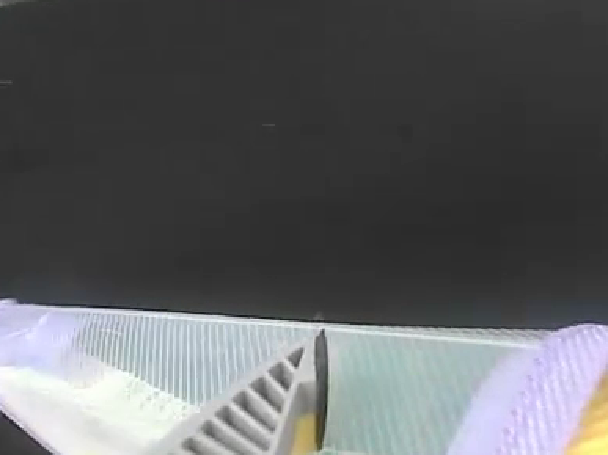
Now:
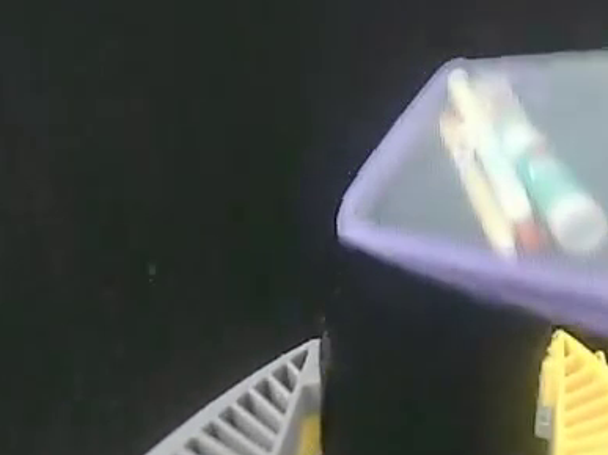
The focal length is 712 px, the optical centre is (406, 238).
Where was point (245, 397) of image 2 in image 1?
on the gripper
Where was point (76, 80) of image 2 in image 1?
out of view
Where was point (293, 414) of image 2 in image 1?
on the gripper
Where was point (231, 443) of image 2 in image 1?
on the gripper
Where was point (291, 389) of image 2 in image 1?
on the gripper
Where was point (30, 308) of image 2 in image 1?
out of view
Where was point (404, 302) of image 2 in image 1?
out of view
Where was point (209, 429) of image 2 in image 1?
on the gripper
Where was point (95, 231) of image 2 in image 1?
out of view
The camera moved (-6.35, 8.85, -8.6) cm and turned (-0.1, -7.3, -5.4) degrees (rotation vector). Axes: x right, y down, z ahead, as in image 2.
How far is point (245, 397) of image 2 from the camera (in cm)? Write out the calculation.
In image 1: it moves with the camera, so can't triangulate
Estimated depth: about 11.4 cm
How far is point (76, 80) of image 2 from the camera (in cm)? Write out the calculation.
In image 1: out of view, so can't triangulate
Estimated depth: about 39.1 cm
